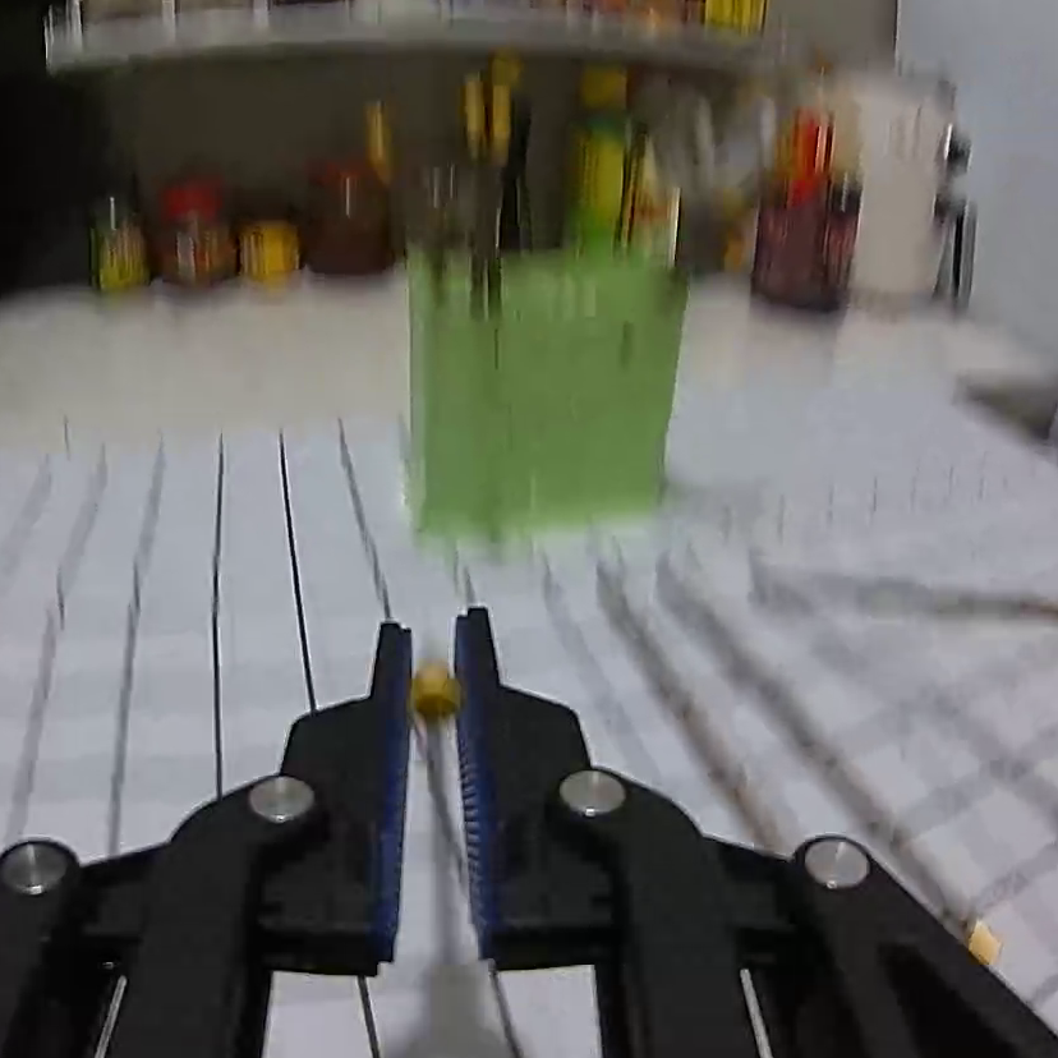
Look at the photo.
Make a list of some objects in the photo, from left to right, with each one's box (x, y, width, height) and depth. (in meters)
1. wall shelf: [45, 4, 743, 73]; 0.603 m
2. glass jar: [91, 194, 59, 100]; 0.782 m
3. red-lidded jar: [157, 179, 78, 109]; 0.784 m
4. glass jar: [239, 216, 61, 69]; 0.815 m
5. glass jar: [305, 158, 89, 118]; 0.804 m
6. green box: [409, 253, 278, 285]; 0.390 m
7. white electric kettle: [824, 70, 147, 234]; 0.736 m

